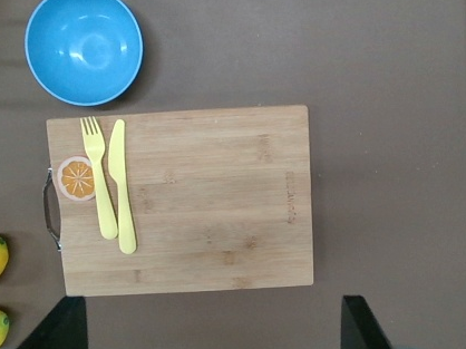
Query: If the gripper moves 0.9 meters in the direction it points, is it still short of the orange at (76, 182), or not? Yes or no?
Result: No.
Query: The gripper tips — how far from the wooden cutting board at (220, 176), in metres?
Result: 0.386
Query: From the tips of the fingers, how far forward along the approach axis is the yellow plastic utensil at (94, 139), in metres?
Result: 0.379
